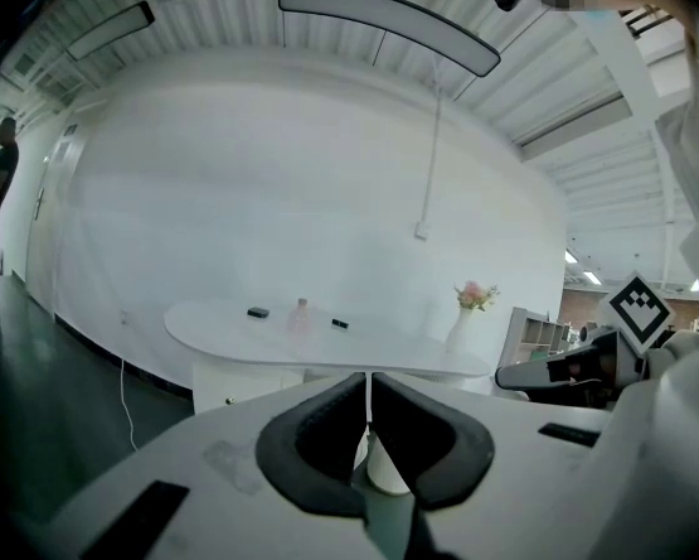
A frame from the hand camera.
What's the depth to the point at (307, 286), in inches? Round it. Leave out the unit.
38
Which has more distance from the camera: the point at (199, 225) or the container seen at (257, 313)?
point at (199, 225)
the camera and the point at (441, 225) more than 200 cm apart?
No
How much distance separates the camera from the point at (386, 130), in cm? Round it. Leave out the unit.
97
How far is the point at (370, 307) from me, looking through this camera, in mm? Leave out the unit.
1007
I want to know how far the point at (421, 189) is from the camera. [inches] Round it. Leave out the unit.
40
